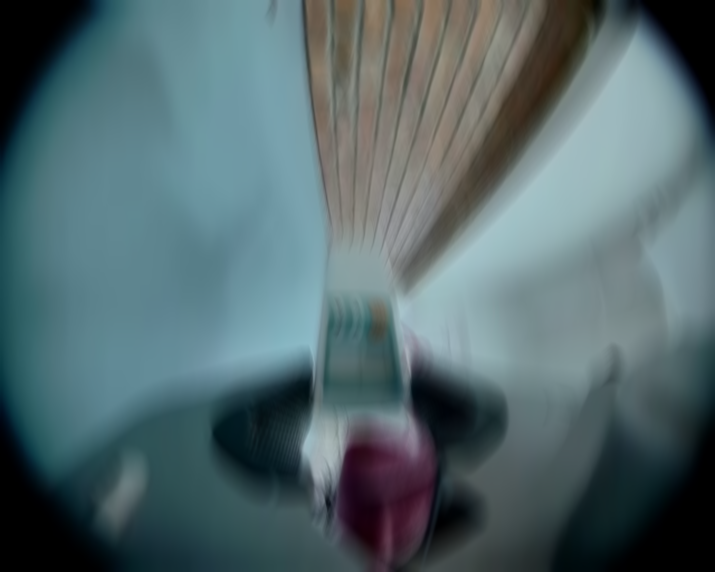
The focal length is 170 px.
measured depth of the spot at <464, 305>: 1.66 m
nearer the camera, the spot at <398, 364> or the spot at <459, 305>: the spot at <398, 364>
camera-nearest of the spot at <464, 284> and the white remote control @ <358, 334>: the white remote control @ <358, 334>
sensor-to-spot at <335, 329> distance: 0.09 m
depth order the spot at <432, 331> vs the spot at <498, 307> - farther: the spot at <432, 331>
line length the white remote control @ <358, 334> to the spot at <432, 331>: 4.36 m
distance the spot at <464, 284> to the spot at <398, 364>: 1.71 m
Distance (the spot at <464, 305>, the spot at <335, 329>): 1.94 m
